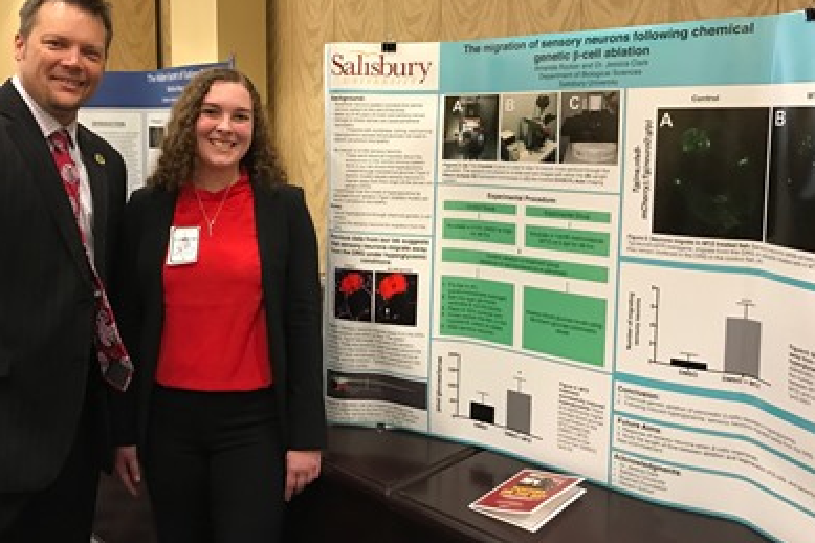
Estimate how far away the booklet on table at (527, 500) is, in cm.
172.6
